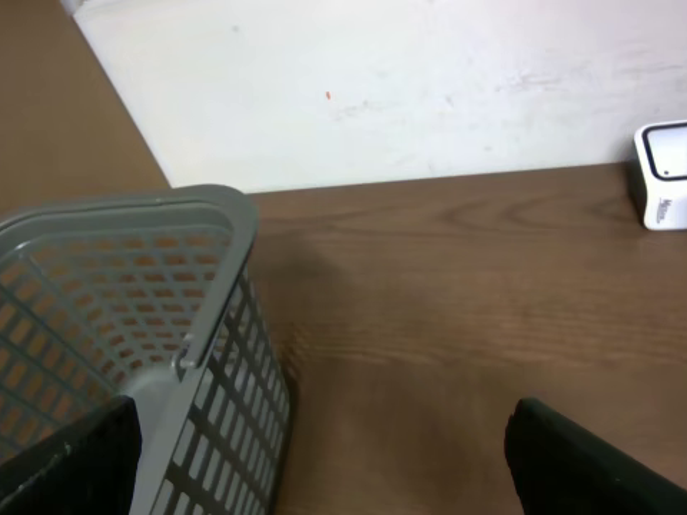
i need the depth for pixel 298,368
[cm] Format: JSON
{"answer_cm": 57.6}

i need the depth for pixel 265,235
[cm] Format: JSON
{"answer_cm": 77.1}

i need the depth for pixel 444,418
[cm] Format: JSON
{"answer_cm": 49.7}

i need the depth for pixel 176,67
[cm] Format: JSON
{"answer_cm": 70.7}

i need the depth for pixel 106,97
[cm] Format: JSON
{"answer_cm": 71.8}

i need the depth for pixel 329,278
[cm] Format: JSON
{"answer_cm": 67.4}

